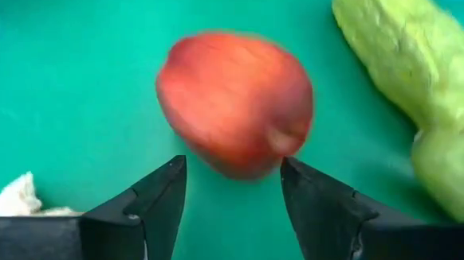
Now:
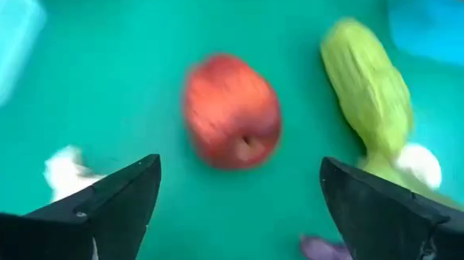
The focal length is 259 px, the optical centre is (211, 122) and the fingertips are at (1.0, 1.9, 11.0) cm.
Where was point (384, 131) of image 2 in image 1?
[444, 97]
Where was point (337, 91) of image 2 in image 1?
[362, 58]
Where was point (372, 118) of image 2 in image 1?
[421, 81]
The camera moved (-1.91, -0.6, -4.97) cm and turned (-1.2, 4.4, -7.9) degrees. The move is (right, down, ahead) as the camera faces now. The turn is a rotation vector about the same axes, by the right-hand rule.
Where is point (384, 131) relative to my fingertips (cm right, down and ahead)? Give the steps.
Same point in image 1: (444, 97)
Lens distortion: small
Without the rotation = (444, 97) rotated by (1.2, -4.4, 7.9) degrees = (412, 122)
Disparity in x = 412 - 384 = 28 px
Pixels from centre = 412 - 211 = 201 px
Depth = (focal length × move right - pixels from centre × move ahead) / disparity = (259 × (-1.91) - 201 × (-4.97)) / 28 = (-494.69 - (-998.97)) / 28 = 504.28 / 28 = 18.0 cm
Right of the camera = (x - centre x) × depth / focal length = (384 - 211) × 18.0 / 259 = 12.0 cm
Down from the camera = (y - centre y) × depth / focal length = (131 - 122) × 18.0 / 259 = 0.6 cm
Offset = (right, down, depth) - fingertips = (12.0, 0.6, 18.0) - (1.0, 1.9, 11.0) = (11.0, -1.3, 7.0) cm
If I closed now, would that point be between the fingertips? no
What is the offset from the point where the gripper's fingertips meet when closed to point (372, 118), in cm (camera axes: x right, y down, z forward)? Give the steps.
Same point in image 1: (421, 81)
Lens distortion: small
Without the rotation = (421, 81) rotated by (1.2, -4.4, 7.9) degrees = (394, 104)
Disparity in x = 394 - 372 = 22 px
Pixels from centre = 394 - 211 = 183 px
Depth = (focal length × move right - pixels from centre × move ahead) / disparity = (259 × (-1.91) - 183 × (-4.97)) / 22 = (-494.69 - (-909.51)) / 22 = 414.82 / 22 = 18.9 cm
Right of the camera ≈ 11.9 cm
Down from the camera ≈ -0.3 cm
Offset = (right, down, depth) - fingertips = (11.9, -0.3, 18.9) - (1.0, 1.9, 11.0) = (10.9, -2.2, 7.9) cm
If I closed now, would that point be between the fingertips? no
